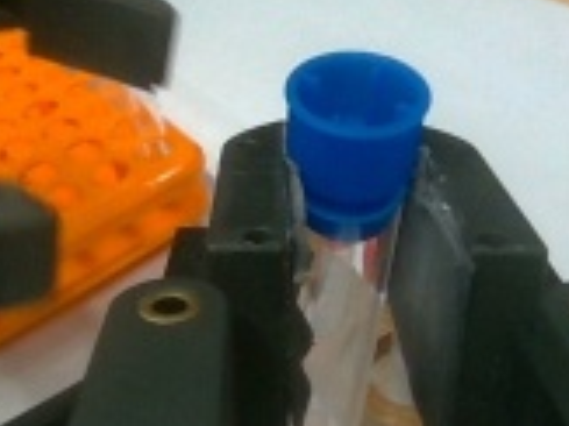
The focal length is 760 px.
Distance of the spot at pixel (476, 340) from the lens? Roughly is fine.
The spot at pixel (476, 340) sits about 8 centimeters away.
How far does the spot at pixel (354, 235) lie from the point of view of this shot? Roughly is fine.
Roughly 8 centimeters from the viewpoint.
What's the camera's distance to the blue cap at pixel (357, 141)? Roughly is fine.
I'd estimate 7 centimeters.
